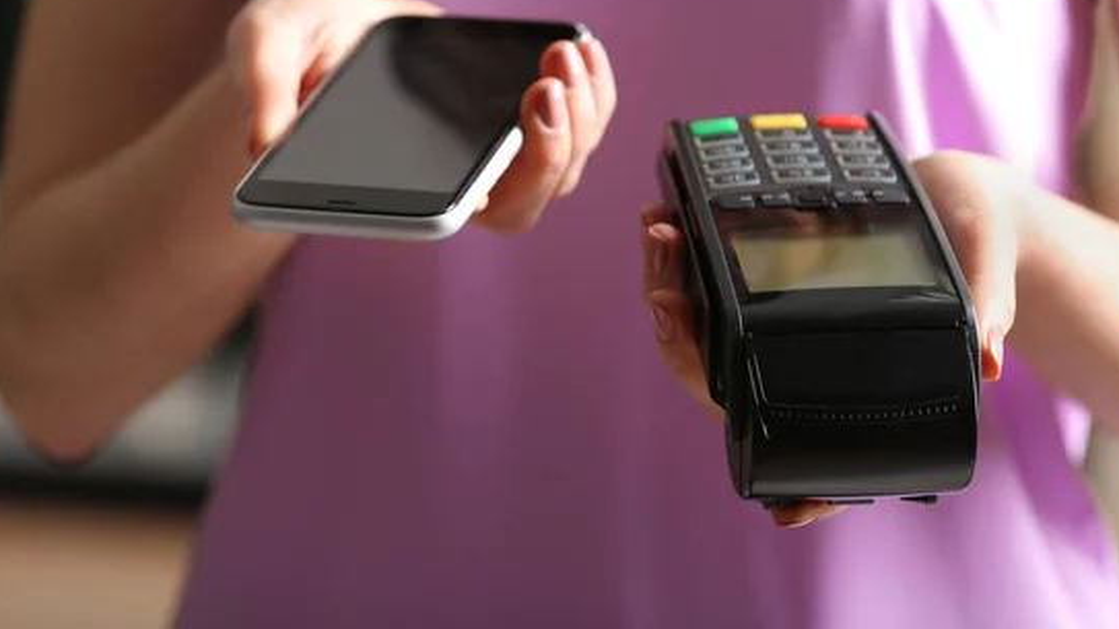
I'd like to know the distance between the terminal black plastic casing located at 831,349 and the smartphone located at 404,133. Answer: 170 mm
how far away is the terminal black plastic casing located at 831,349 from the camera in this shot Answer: 638 mm
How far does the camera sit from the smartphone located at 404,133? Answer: 728 mm
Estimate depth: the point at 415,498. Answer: 814 mm
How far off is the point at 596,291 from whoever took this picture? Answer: 811 mm
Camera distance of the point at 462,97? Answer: 748 mm
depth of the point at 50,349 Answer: 857 mm
